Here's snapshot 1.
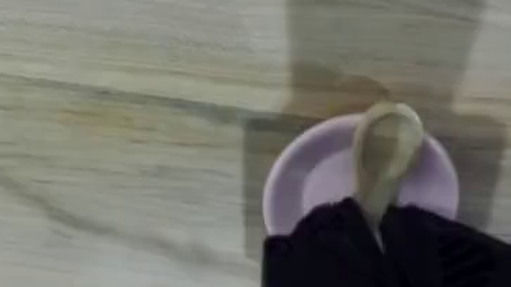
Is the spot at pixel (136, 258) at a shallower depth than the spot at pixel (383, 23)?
No

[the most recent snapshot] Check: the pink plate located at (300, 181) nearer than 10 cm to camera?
No

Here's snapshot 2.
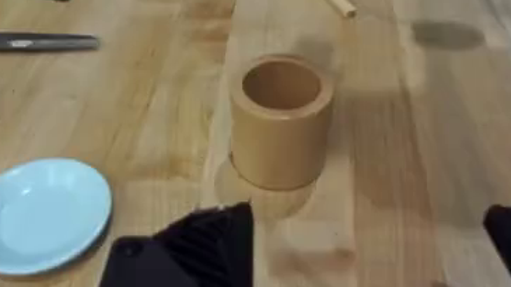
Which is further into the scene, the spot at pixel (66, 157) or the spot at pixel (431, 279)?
I think the spot at pixel (66, 157).

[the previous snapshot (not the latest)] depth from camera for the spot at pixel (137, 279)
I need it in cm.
Estimated at 23.6 cm.

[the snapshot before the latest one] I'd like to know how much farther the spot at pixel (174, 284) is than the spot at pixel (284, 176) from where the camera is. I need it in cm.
The gap is 3.1 cm.

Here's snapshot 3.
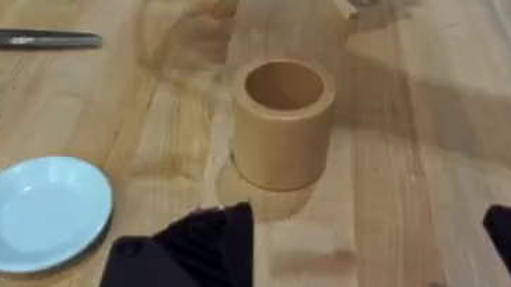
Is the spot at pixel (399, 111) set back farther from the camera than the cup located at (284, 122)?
Yes

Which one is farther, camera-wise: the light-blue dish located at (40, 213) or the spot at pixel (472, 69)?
Farther: the spot at pixel (472, 69)

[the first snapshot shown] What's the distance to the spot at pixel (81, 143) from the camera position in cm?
The spot at pixel (81, 143) sits about 21.2 cm away.

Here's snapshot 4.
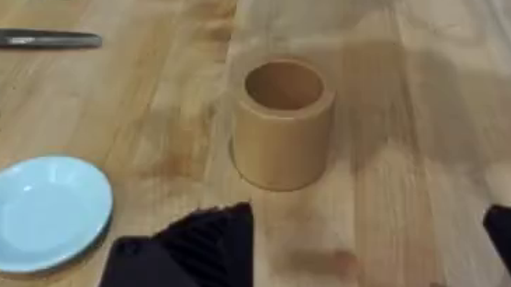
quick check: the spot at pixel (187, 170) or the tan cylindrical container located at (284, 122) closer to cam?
That's the tan cylindrical container located at (284, 122).

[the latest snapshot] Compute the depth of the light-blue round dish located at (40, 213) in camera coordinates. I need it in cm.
About 28.3 cm from the camera.

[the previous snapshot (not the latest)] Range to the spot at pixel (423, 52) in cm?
Roughly 40.5 cm.

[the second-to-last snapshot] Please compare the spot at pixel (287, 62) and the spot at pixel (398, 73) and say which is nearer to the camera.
The spot at pixel (287, 62) sits closer.

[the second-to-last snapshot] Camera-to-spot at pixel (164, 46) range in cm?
40.6 cm or so.

